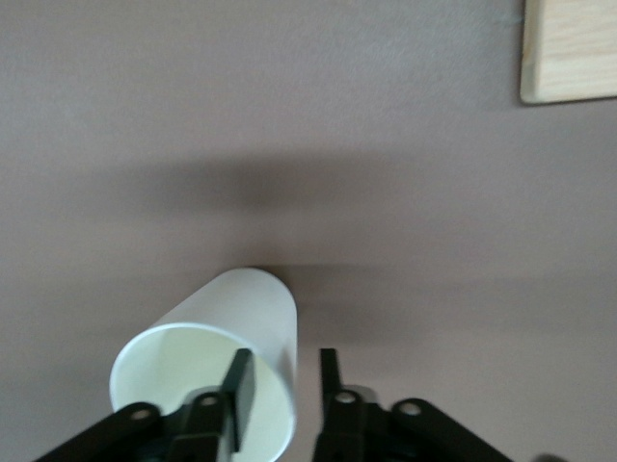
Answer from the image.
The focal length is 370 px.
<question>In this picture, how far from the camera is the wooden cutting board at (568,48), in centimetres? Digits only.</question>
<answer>16.1</answer>
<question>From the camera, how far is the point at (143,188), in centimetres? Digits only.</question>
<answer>20.8</answer>
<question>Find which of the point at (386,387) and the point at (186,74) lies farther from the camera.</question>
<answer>point at (386,387)</answer>
